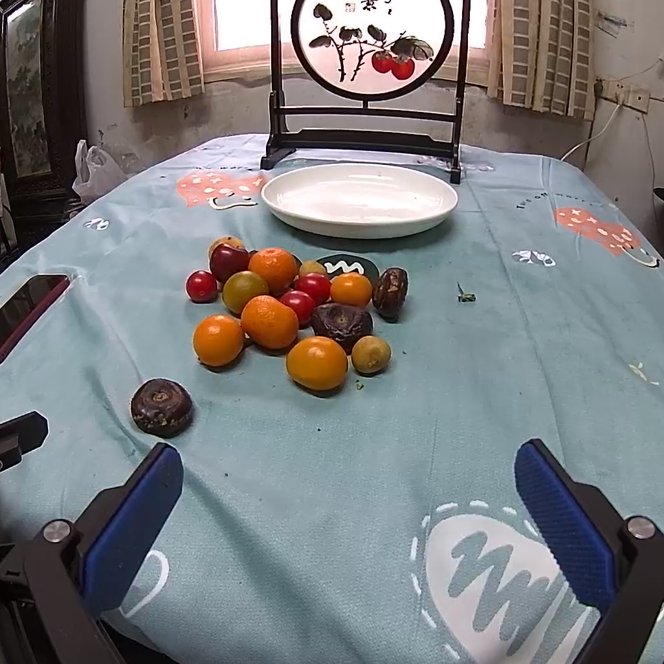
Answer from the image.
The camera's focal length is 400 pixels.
The large orange-yellow round fruit at <315, 362> needs to end up where the glossy orange fruit at <218, 339> is; how far left/right, up/down and forward/back should it go by the camera's axes?
A: left by 7.2 centimetres, up by 1.5 centimetres, forward by 1.6 centimetres B: right by 7.2 centimetres, up by 1.5 centimetres, forward by 1.6 centimetres
-> A: left by 7.2 centimetres, up by 1.5 centimetres, forward by 1.6 centimetres
Moving the large orange-yellow round fruit at <315, 362> so it sits at the white plate at <336, 199>: farther from the camera, or closer to the camera?
A: farther B: closer
-> A: farther
Given the white plate at <336, 199>, is the glossy orange fruit at <218, 339> left or right of it in the image?
A: left B: right
-> A: left
